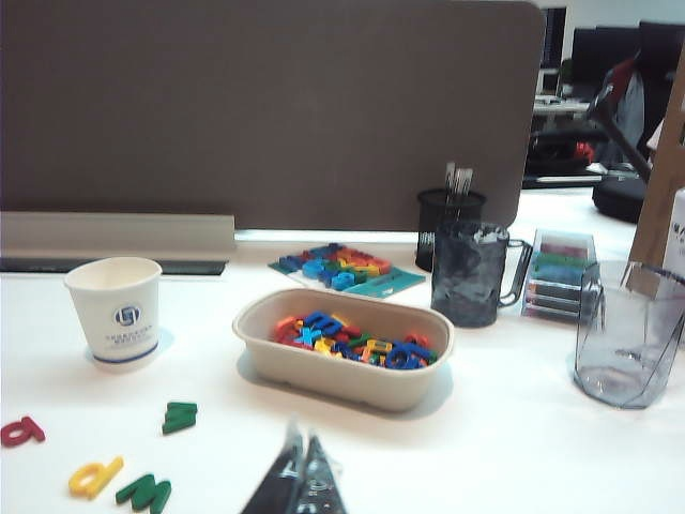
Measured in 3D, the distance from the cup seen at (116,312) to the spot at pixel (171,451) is 5.0 in.
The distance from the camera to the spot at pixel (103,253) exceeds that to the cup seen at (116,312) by 11.6 in.
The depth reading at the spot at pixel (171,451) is 13.5 in.
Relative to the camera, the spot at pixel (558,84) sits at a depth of 151.8 in.
